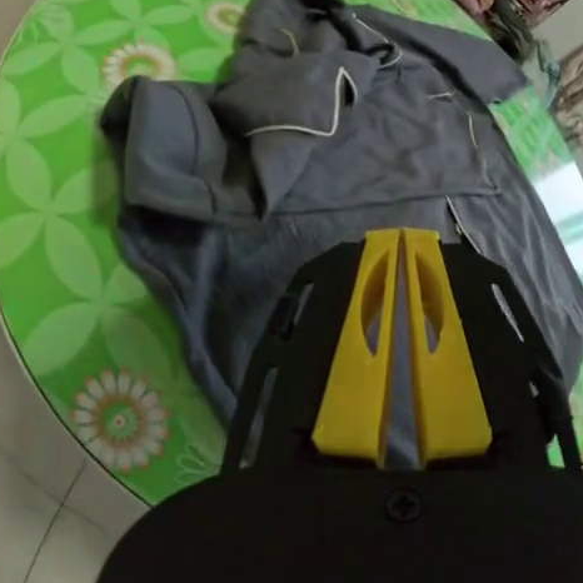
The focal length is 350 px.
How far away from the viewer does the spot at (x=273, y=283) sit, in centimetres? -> 30.2 cm
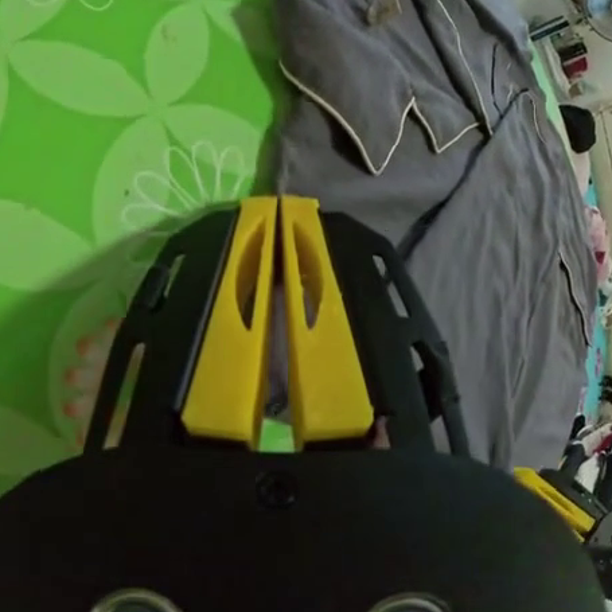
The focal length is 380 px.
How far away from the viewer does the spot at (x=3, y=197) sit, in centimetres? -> 12.9 cm
